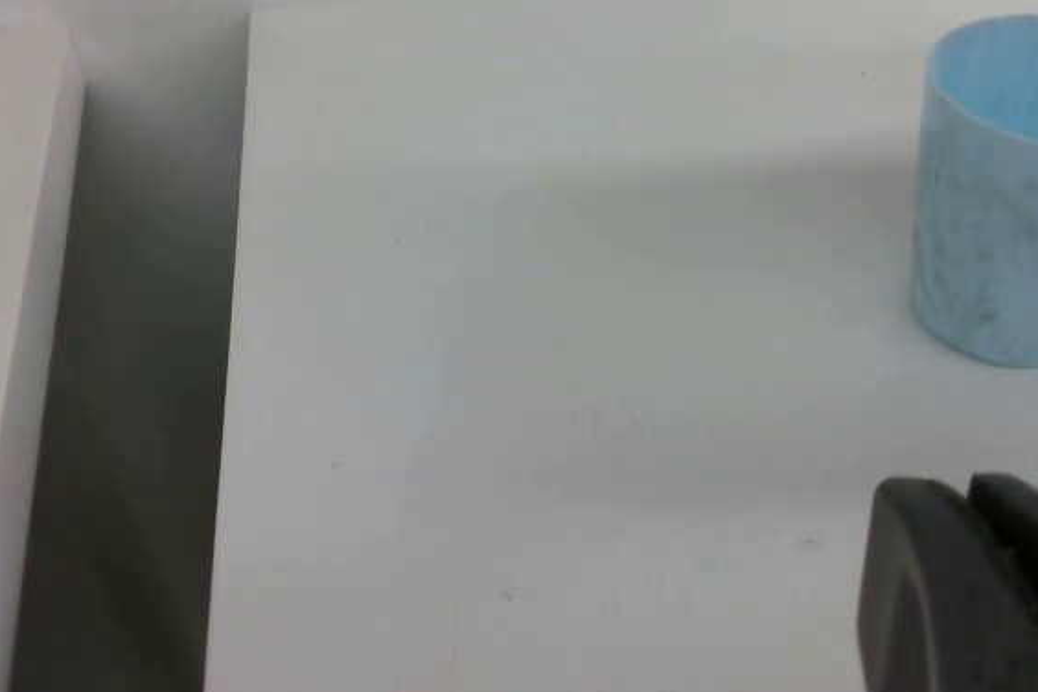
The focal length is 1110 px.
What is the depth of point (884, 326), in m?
0.370
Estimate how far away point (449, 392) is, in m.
0.355
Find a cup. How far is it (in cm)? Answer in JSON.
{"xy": [1011, 280], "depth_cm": 33.1}
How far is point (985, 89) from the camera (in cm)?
35.2
